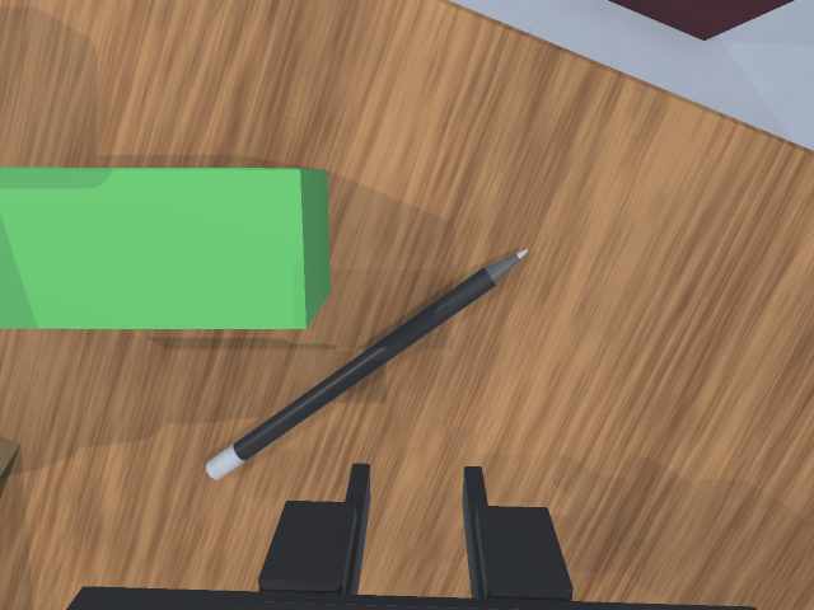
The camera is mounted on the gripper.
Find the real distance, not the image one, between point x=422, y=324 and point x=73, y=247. Roughly 108 mm
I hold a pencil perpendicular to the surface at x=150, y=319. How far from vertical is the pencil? Roughly 0°
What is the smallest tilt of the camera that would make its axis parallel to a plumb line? Roughly 13°
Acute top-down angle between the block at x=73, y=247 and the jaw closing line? Roughly 1°
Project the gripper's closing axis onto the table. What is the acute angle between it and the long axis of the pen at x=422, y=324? Roughly 37°
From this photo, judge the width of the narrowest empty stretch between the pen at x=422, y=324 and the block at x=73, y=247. Roughly 24 mm
